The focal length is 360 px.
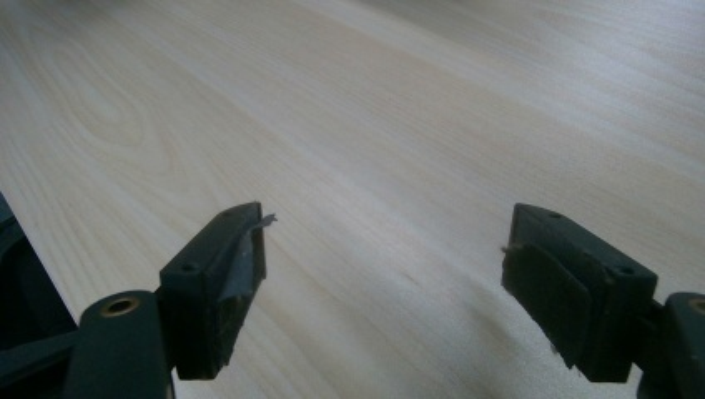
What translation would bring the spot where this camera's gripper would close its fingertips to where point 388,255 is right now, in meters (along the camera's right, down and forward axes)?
(0.005, 0.015, 0.024)

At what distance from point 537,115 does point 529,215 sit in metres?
0.094

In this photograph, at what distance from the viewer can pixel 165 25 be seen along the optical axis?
23.6 centimetres

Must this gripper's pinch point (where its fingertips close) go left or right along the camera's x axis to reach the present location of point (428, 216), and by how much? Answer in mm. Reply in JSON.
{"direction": "right", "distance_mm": 21}

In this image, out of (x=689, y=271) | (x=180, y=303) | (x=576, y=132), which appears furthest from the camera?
(x=576, y=132)

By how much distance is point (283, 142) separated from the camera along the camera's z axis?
0.171 m

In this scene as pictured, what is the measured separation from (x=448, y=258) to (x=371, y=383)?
0.050 m

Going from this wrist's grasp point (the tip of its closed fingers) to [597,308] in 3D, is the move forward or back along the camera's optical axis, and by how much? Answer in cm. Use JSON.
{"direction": "back", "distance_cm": 4.8}

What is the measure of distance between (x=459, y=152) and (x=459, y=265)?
5.1 cm

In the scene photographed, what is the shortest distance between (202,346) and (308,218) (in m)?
0.085

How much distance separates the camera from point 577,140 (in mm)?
151

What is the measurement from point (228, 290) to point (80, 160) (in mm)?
162

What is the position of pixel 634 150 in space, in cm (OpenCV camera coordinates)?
(11.4, -2.0, 14.5)

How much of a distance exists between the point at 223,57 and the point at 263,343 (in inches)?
6.44

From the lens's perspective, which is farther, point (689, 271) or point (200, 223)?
point (200, 223)

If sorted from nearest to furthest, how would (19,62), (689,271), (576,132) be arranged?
(689,271) → (576,132) → (19,62)

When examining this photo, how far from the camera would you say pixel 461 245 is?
0.441 ft

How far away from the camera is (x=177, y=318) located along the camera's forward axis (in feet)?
0.215

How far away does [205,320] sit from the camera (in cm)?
6.5

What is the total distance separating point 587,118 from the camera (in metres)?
0.156

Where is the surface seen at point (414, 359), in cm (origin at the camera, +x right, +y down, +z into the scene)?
(2.0, 5.2, 11.7)

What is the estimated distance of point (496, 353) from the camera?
11.5 cm

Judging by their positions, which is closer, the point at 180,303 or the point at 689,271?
the point at 180,303

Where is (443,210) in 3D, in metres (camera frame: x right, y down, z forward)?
(0.036, 0.004, 0.143)

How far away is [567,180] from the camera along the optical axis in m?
0.142

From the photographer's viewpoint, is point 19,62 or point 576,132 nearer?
point 576,132

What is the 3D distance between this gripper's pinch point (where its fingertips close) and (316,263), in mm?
39
